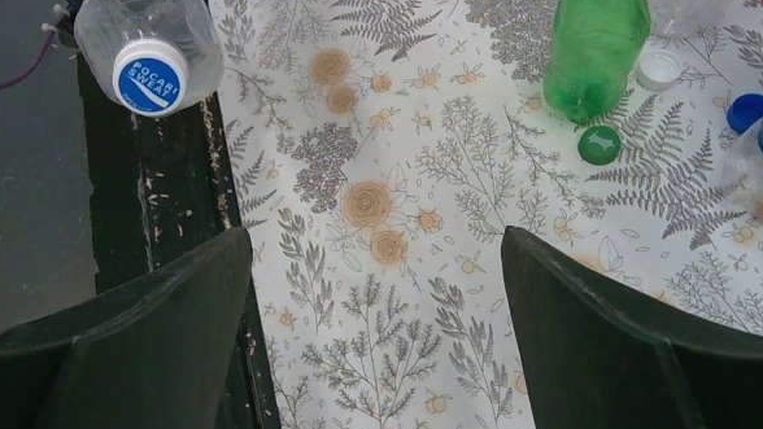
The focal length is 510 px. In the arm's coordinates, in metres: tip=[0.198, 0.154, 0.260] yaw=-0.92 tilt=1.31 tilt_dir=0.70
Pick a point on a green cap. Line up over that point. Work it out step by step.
Green cap: at (601, 143)
Where the gripper would land: (444, 342)
Offset right in the image ~ 0.128 m
Offset up in the image ~ 0.142 m
Image right, in the arm's axes = (cos(yaw), sin(yaw)) = (cos(-0.92), sin(-0.92)) = (0.606, -0.796)
Image up, in the arm's axes = (-sin(yaw), cos(yaw)) = (0.796, 0.606)
Move = offset right * image right + offset up * image up = 0.128 * (0.606, -0.796) + 0.142 * (0.796, 0.606) = (0.191, -0.016) m
New position = tip + move = (0.198, 0.154) + (0.191, -0.016) = (0.389, 0.138) m
Length of the move = sqrt(0.191**2 + (-0.016)**2) = 0.192 m
Lined up to begin with (within 0.02 m)? 0.192 >= 0.02, so no
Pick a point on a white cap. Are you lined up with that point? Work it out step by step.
White cap: at (151, 70)
Where the gripper would land: (444, 342)
Offset right in the image ~ -0.101 m
Offset up in the image ~ 0.084 m
Image right, in the arm's axes = (cos(yaw), sin(yaw)) = (cos(-0.92), sin(-0.92)) = (0.606, -0.796)
Image up, in the arm's axes = (-sin(yaw), cos(yaw)) = (0.796, 0.606)
Move = offset right * image right + offset up * image up = -0.101 * (0.606, -0.796) + 0.084 * (0.796, 0.606) = (0.006, 0.131) m
New position = tip + move = (0.198, 0.154) + (0.006, 0.131) = (0.204, 0.285) m
Length of the move = sqrt(0.006**2 + 0.131**2) = 0.131 m
Lined up (within 0.02 m)? 0.131 >= 0.02, so no
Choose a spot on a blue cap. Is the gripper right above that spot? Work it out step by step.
Blue cap: at (750, 106)
Where the gripper would land: (444, 342)
Offset right in the image ~ 0.239 m
Offset up in the image ~ 0.161 m
Image right, in the arm's axes = (cos(yaw), sin(yaw)) = (cos(-0.92), sin(-0.92)) = (0.606, -0.796)
Image up, in the arm's axes = (-sin(yaw), cos(yaw)) = (0.796, 0.606)
Move = offset right * image right + offset up * image up = 0.239 * (0.606, -0.796) + 0.161 * (0.796, 0.606) = (0.273, -0.093) m
New position = tip + move = (0.198, 0.154) + (0.273, -0.093) = (0.471, 0.061) m
Length of the move = sqrt(0.273**2 + (-0.093)**2) = 0.288 m
Lined up (within 0.02 m)? 0.288 >= 0.02, so no
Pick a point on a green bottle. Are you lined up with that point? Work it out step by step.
Green bottle: at (604, 20)
Where the gripper would land: (444, 342)
Offset right in the image ~ 0.115 m
Offset up in the image ~ 0.170 m
Image right, in the arm's axes = (cos(yaw), sin(yaw)) = (cos(-0.92), sin(-0.92)) = (0.606, -0.796)
Image up, in the arm's axes = (-sin(yaw), cos(yaw)) = (0.796, 0.606)
Move = offset right * image right + offset up * image up = 0.115 * (0.606, -0.796) + 0.170 * (0.796, 0.606) = (0.205, 0.011) m
New position = tip + move = (0.198, 0.154) + (0.205, 0.011) = (0.403, 0.165) m
Length of the move = sqrt(0.205**2 + 0.011**2) = 0.205 m
Lined up (within 0.02 m)? 0.205 >= 0.02, so no
